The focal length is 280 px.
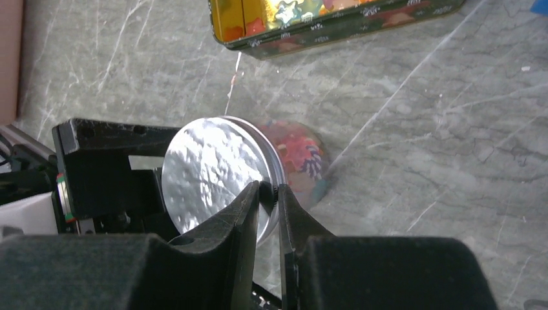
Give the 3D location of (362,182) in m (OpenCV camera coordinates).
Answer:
(0.068, 0.023, 0.227)

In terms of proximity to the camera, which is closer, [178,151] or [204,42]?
[178,151]

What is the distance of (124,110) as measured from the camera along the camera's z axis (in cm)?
34.0

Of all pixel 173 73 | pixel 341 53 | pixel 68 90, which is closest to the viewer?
pixel 341 53

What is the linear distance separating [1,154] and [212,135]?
509 mm

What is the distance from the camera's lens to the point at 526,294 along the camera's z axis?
0.188 meters

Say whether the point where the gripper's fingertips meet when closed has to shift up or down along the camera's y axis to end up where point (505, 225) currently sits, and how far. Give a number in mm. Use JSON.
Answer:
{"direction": "down", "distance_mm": 31}

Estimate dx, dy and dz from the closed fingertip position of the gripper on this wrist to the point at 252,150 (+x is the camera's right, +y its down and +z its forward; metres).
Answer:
(-0.009, -0.020, 0.001)

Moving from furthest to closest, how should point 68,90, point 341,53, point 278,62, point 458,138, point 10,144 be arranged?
point 10,144 > point 68,90 > point 278,62 > point 341,53 > point 458,138

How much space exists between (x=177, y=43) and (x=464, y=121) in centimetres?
27.3

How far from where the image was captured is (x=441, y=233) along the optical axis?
0.206 metres

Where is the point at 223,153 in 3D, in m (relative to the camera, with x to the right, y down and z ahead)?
(-0.032, 0.000, 0.159)

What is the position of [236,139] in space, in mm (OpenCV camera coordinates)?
(-24, -8, 155)

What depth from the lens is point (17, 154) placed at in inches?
17.18

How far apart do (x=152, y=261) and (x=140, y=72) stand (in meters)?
0.337

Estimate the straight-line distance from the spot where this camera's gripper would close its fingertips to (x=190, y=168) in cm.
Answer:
5.3

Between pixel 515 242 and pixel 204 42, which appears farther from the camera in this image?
pixel 204 42

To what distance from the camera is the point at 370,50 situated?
0.701 feet

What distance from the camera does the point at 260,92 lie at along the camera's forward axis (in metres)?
0.258

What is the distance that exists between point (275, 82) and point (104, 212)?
0.542ft

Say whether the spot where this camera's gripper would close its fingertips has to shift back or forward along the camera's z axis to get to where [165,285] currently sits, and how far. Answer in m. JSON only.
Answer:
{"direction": "back", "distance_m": 0.110}

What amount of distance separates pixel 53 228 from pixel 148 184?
0.270ft

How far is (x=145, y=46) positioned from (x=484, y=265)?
1.233 feet

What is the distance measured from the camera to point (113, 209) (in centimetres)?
18.7

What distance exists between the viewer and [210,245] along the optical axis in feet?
0.220

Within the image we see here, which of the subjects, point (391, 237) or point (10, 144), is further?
point (10, 144)

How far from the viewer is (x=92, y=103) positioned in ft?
1.201
